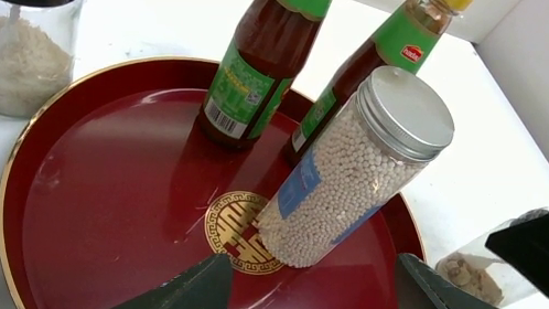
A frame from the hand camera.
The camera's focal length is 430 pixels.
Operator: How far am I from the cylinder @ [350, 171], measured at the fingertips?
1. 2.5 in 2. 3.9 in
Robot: 2. 3.9 in
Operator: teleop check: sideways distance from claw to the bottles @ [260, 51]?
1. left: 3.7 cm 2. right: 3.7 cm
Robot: 1. left: 3.7 cm
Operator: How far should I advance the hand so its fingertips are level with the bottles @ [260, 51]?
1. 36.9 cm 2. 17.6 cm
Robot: 2. 17.6 cm
